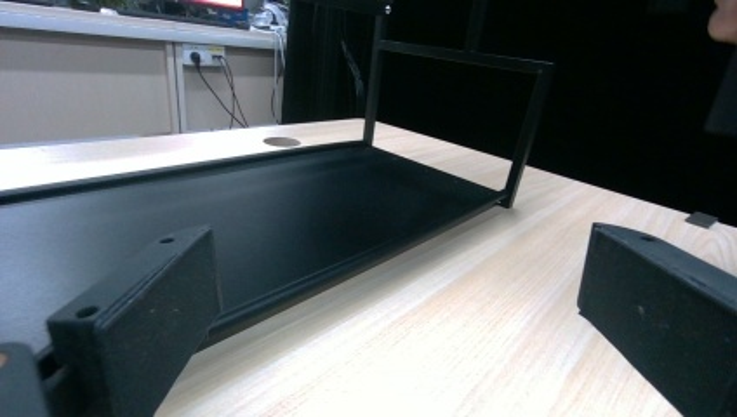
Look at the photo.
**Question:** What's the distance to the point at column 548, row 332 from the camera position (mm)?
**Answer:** 216 mm

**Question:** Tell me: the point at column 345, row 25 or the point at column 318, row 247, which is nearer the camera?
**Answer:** The point at column 318, row 247

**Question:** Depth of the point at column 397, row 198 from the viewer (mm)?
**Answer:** 340 mm

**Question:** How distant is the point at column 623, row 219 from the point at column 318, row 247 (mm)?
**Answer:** 326 mm

